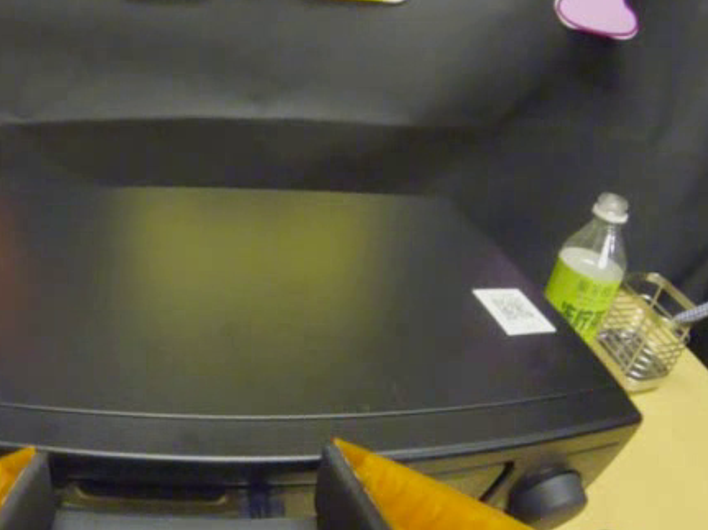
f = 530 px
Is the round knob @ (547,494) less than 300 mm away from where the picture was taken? Yes
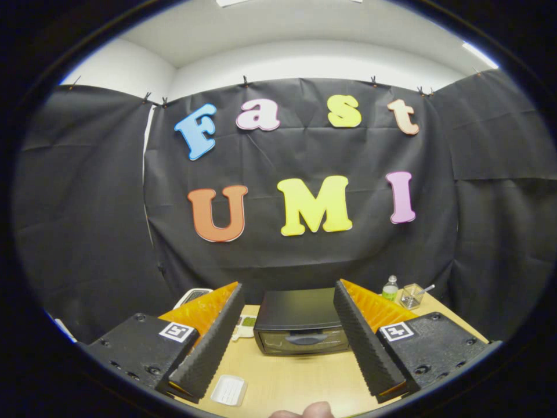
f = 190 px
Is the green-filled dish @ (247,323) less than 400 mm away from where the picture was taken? No
